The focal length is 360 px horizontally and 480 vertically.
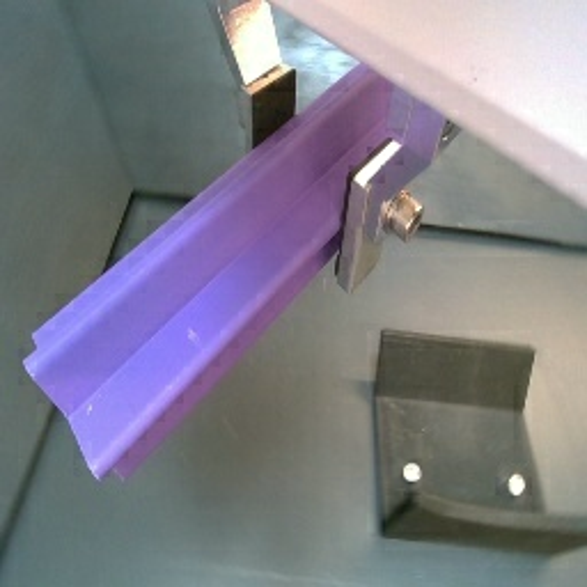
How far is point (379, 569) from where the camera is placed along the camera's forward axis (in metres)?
0.238

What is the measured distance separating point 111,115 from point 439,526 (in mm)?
396

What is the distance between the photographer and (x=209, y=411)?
28.2 centimetres

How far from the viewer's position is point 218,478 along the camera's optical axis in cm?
26.0

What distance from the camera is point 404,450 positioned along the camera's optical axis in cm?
26.7

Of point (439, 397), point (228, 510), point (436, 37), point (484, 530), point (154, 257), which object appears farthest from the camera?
point (439, 397)

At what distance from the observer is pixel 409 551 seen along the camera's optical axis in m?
0.244

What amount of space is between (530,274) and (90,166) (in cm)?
43.9

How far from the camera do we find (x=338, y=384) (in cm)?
29.7

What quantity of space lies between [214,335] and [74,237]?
25.5 cm

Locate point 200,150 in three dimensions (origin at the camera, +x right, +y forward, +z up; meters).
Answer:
(-0.088, 0.368, 0.112)

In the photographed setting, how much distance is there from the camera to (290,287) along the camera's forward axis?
0.138m

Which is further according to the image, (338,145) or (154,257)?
(338,145)

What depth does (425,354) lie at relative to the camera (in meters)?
0.278

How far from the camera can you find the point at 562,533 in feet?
0.658

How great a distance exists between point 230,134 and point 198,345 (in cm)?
28.3

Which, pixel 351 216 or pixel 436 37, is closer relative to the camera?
pixel 436 37

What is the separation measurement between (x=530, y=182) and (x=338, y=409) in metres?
0.269

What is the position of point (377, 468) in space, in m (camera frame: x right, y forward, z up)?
(0.067, 0.266, -0.096)

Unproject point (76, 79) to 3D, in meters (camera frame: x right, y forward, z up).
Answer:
(-0.203, 0.344, 0.158)

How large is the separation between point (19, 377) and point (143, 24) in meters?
0.268

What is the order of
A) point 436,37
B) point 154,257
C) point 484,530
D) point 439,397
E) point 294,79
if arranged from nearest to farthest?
point 436,37
point 154,257
point 294,79
point 484,530
point 439,397

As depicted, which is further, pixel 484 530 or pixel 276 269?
pixel 484 530
